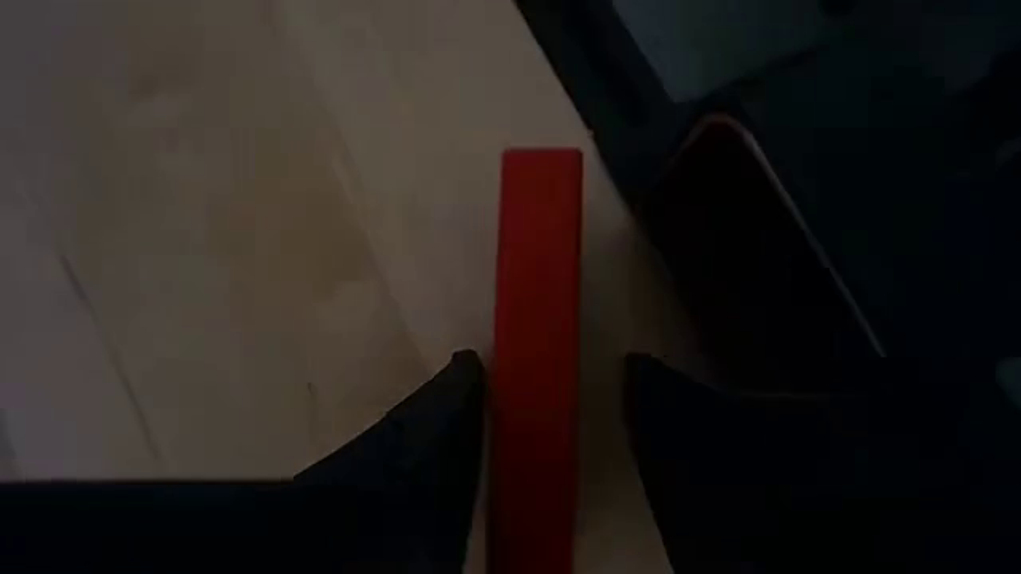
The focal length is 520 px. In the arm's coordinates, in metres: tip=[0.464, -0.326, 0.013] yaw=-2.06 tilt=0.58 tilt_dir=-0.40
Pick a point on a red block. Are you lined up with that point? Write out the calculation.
Red block: at (533, 461)
Going straight down, the gripper lands at: (561, 381)
Offset right in the image: about -0.006 m
Offset up in the image: about -0.014 m
Image right, in the arm's axes = (cos(yaw), sin(yaw)) = (cos(-2.06), sin(-2.06)) = (-0.470, -0.883)
Image up, in the arm's axes = (-sin(yaw), cos(yaw)) = (0.883, -0.470)
Move = offset right * image right + offset up * image up = -0.006 * (-0.470, -0.883) + (-0.014) * (0.883, -0.470) = (-0.010, 0.012) m
Target = tip + move = (0.464, -0.326) + (-0.010, 0.012) = (0.454, -0.314) m
Length of the move = sqrt((-0.010)^2 + 0.012^2) = 0.016 m
Lined up (within 0.02 m)? 0.016 < 0.02, so yes
